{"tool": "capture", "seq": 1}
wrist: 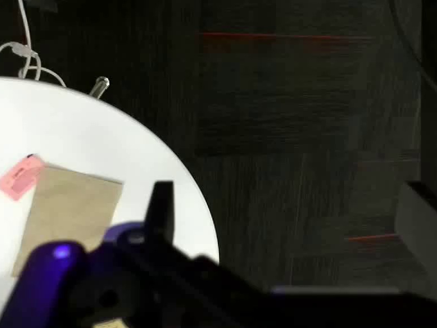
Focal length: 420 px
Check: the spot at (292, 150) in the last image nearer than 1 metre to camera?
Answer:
no
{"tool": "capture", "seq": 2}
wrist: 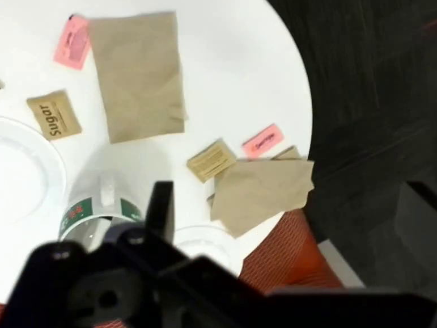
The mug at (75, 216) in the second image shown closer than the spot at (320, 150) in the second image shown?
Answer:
yes
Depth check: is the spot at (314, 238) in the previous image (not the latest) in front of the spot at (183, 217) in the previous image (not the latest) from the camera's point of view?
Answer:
no
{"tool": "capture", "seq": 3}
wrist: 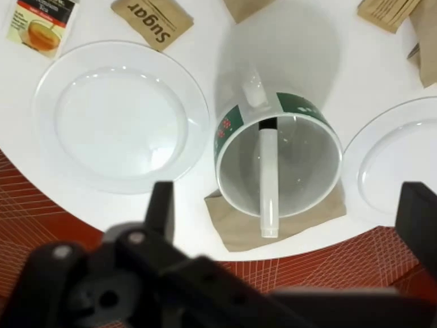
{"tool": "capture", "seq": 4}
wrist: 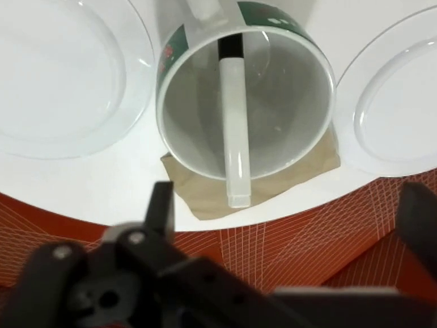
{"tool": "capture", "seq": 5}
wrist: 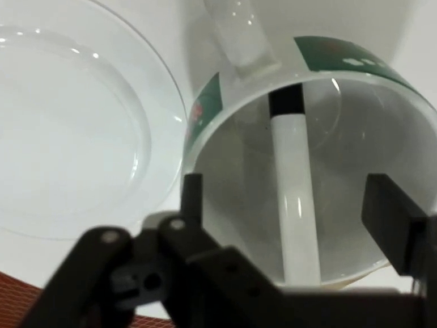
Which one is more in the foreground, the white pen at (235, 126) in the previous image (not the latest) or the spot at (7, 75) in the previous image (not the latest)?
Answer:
the white pen at (235, 126) in the previous image (not the latest)
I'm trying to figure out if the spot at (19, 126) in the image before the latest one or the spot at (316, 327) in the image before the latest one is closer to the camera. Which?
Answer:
the spot at (316, 327) in the image before the latest one
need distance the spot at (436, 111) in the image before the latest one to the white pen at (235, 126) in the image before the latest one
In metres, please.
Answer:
0.25 metres
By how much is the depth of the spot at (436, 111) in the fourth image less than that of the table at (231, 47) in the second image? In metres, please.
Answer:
0.15 metres
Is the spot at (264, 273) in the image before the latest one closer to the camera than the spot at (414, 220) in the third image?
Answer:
no
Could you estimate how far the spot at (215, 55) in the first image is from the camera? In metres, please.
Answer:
1.34 metres
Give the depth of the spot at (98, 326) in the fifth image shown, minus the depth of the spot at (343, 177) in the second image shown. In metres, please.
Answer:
-1.73 metres
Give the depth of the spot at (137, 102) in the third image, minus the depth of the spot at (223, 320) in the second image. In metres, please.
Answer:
0.35 metres
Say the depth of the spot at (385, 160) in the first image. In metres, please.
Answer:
1.65 metres
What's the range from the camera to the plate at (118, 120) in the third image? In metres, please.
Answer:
0.43 metres
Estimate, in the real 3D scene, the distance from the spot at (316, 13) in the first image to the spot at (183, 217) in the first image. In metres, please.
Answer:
1.02 metres
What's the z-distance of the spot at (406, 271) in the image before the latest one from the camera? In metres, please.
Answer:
0.95 metres
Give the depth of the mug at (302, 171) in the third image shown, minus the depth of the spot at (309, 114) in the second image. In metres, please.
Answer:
-0.22 metres
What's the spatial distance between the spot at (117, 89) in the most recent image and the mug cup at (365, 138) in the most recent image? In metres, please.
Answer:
0.15 metres
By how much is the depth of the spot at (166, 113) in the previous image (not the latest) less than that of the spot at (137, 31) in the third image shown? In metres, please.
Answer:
0.12 metres
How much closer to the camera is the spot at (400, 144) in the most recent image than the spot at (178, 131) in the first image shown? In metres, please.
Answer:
1.18 metres
